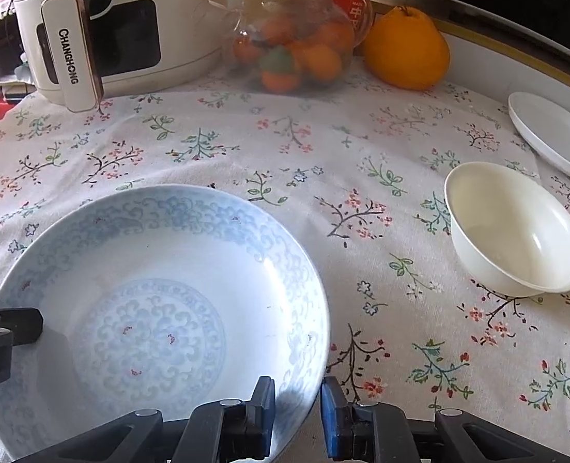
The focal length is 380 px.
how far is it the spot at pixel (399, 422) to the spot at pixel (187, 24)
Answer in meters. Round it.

I get 0.38 m.

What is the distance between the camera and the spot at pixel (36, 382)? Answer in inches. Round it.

It's roughly 5 in from the lens.

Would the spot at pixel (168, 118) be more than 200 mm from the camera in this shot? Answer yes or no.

yes

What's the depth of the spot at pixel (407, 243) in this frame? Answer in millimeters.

Somewhere near 251 mm.

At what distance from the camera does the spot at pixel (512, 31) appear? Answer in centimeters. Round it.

The depth is 41 cm.

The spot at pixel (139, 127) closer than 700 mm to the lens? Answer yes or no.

yes

